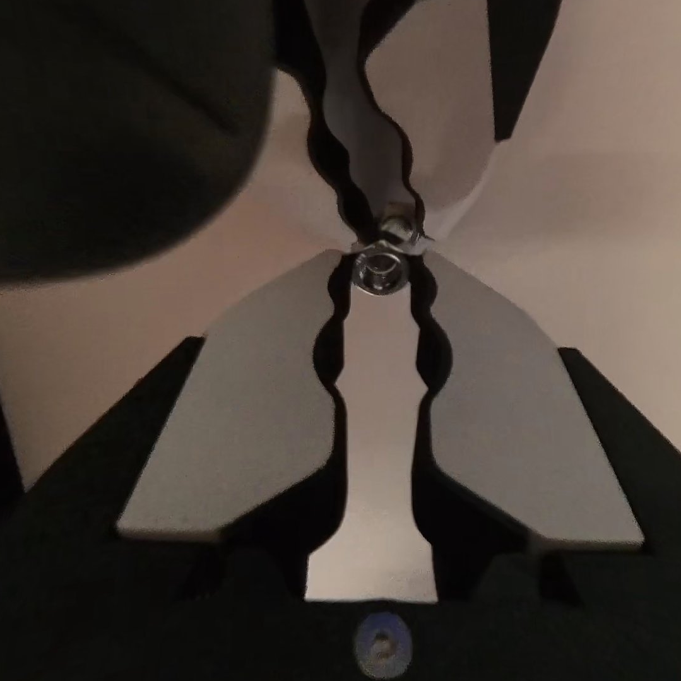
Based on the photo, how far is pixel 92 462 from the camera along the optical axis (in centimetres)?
7.5

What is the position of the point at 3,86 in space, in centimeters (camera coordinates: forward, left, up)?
(3.0, 1.9, 1.5)

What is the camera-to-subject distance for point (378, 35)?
9.6cm

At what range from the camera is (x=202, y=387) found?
8.5 centimetres

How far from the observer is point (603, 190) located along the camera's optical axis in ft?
0.521

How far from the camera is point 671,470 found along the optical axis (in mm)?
68

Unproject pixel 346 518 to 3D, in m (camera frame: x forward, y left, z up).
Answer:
(0.224, -0.005, -0.073)

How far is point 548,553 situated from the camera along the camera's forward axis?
0.063 meters

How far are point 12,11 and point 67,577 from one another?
58 mm

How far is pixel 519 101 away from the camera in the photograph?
0.108 m

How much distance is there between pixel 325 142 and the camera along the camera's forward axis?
0.133 meters

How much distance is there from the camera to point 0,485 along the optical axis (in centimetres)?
24.9

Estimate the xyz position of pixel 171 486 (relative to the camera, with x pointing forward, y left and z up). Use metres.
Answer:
(0.071, 0.021, -0.018)
